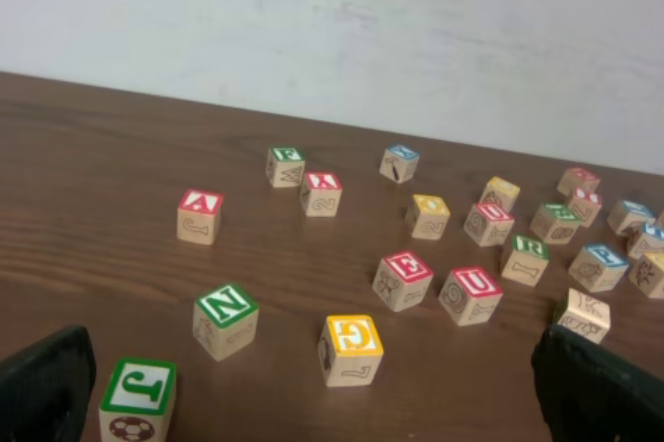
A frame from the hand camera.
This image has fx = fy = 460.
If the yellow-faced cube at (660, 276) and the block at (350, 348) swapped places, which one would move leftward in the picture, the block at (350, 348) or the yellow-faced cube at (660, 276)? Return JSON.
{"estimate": "the yellow-faced cube"}
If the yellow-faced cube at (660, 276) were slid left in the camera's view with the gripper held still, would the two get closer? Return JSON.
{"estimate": "yes"}
